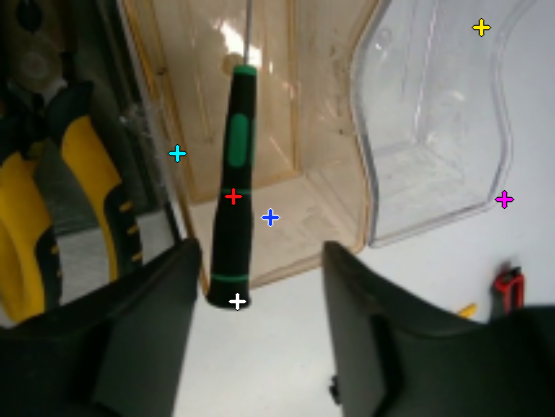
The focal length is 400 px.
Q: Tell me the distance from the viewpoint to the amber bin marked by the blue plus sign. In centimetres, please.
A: Roughly 21.1 cm.
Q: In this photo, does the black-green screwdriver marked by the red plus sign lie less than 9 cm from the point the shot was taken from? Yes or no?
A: No.
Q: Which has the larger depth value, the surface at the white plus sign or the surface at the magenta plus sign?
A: The surface at the magenta plus sign.
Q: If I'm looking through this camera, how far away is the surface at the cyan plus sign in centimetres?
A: Roughly 19.4 cm.
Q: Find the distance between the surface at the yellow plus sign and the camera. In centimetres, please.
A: Roughly 21.8 cm.
